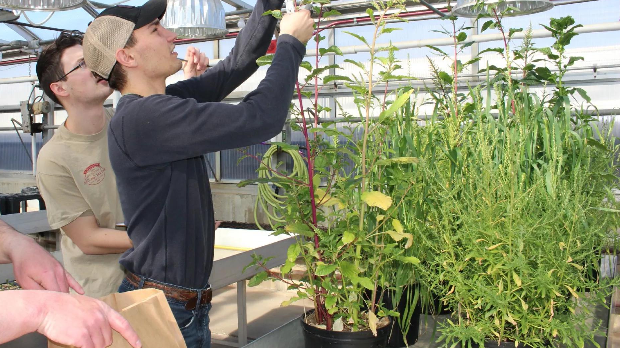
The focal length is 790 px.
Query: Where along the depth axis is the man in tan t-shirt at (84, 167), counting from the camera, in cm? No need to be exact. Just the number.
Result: 229
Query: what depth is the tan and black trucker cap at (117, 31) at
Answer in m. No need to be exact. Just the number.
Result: 1.93
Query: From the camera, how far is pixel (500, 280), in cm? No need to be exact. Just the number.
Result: 172
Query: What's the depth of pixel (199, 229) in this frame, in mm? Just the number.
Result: 1860
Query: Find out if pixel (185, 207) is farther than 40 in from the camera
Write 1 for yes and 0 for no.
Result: 1
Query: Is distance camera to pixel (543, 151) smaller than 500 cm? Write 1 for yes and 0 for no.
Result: 1
